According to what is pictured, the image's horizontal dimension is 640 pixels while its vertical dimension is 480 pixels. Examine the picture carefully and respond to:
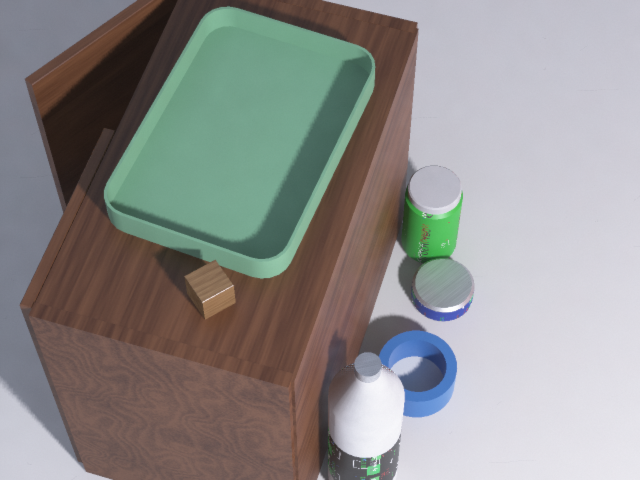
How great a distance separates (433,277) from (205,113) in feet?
1.570

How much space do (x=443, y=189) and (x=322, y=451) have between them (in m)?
0.381

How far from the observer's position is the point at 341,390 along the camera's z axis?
162.7 cm

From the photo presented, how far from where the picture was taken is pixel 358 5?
226.6 centimetres

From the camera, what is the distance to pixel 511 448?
186.9cm

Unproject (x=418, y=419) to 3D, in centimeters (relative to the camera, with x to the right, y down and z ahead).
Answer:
(12.9, 23.6, 189.1)

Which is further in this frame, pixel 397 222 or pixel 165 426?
pixel 397 222

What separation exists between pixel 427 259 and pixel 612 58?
1.561 feet

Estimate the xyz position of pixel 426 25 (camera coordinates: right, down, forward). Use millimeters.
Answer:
(166, -334, 2243)

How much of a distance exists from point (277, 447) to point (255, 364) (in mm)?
163

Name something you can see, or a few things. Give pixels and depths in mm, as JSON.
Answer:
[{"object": "bottle", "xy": [364, 421], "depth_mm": 1624}, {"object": "tray", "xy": [241, 141], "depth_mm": 1611}]

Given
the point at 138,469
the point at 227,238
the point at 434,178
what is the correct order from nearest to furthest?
1. the point at 227,238
2. the point at 138,469
3. the point at 434,178

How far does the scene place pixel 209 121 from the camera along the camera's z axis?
1626 millimetres

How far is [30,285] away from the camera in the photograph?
1518 mm

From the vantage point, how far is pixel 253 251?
1535 millimetres

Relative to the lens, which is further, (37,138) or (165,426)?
(37,138)

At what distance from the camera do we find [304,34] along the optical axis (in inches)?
65.35

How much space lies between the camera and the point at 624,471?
1.851 metres
